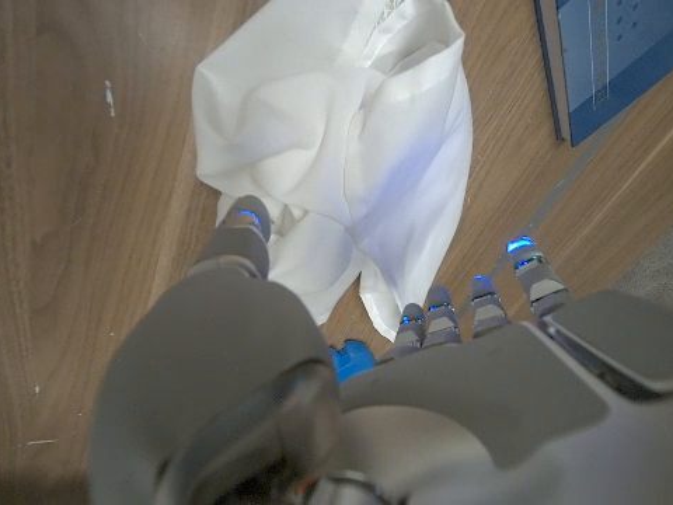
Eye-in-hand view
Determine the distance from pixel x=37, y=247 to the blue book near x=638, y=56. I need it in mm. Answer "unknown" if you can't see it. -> about 489 millimeters
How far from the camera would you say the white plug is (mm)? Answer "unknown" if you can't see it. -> unknown
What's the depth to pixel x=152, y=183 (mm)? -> about 233 millimeters
